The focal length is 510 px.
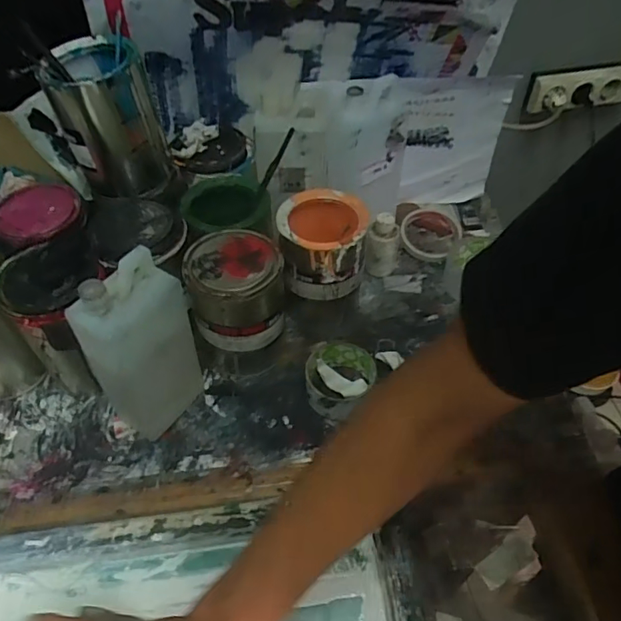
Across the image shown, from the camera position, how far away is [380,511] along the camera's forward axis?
1.172 ft

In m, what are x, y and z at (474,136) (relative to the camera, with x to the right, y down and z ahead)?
(0.240, -0.252, 0.787)

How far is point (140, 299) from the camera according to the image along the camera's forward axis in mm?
472

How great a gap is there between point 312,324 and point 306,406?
5.10 inches

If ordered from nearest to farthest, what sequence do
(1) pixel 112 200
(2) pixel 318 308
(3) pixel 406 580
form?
(3) pixel 406 580, (1) pixel 112 200, (2) pixel 318 308

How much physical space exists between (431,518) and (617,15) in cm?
100.0

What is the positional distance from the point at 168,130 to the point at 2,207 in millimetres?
248

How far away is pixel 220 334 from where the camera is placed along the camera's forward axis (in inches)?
23.11

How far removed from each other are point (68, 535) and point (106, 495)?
0.227 feet

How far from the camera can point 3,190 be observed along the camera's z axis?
754 mm

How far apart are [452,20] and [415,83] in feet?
0.288

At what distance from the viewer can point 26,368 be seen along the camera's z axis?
2.090 feet

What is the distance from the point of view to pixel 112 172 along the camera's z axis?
62.8cm

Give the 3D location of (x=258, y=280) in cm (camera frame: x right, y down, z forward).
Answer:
(-5.6, -3.1, 55.6)

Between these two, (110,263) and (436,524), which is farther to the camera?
(110,263)

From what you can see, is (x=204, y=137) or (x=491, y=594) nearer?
(x=491, y=594)

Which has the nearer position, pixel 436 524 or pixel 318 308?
pixel 436 524

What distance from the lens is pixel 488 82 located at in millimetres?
727

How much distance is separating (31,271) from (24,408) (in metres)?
0.187

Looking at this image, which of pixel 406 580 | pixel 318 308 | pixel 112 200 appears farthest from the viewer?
pixel 318 308

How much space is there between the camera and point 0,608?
1.532 feet

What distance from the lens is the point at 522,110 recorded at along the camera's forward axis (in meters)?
0.904

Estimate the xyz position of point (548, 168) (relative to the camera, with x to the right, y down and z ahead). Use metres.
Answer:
(0.469, -0.276, 1.059)
